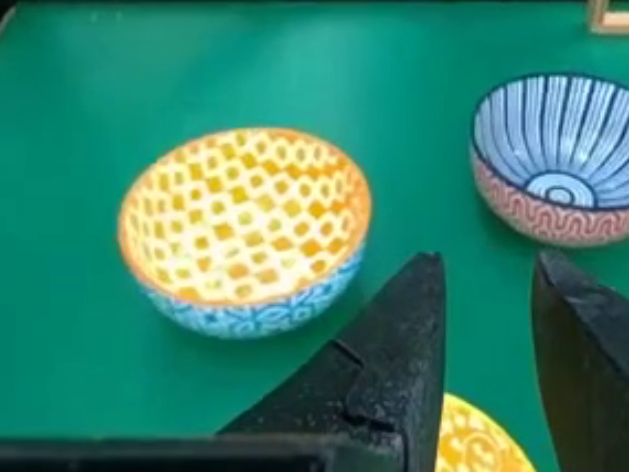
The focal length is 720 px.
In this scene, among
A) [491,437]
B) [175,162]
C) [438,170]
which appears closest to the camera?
[491,437]

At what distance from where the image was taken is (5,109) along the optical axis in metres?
0.516

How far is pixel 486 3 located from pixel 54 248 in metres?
0.387

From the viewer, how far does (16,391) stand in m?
0.363

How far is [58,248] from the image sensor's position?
0.423m

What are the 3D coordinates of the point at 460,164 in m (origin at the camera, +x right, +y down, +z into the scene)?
(0.093, -0.046, 0.449)

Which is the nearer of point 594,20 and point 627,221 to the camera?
point 627,221

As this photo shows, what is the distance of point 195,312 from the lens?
32.3 centimetres

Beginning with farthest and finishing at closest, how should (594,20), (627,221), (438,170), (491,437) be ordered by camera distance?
1. (594,20)
2. (438,170)
3. (627,221)
4. (491,437)

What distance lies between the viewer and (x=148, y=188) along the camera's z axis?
372 mm

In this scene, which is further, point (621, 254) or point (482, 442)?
point (621, 254)

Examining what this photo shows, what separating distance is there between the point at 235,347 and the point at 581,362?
0.298 m

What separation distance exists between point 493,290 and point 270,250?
0.394 ft

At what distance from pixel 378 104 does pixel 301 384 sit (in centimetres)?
44.4

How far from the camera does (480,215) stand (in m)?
0.419

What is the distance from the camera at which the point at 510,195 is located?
0.357 m

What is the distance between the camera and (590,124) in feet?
1.367

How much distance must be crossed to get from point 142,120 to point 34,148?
67mm

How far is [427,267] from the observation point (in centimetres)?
9.9

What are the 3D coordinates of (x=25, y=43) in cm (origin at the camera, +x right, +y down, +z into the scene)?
(-21.5, -14.8, 57.3)

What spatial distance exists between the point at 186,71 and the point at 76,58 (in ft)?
0.279

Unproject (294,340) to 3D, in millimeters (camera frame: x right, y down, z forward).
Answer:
(-8, 51, 368)

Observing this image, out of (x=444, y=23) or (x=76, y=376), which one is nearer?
(x=76, y=376)
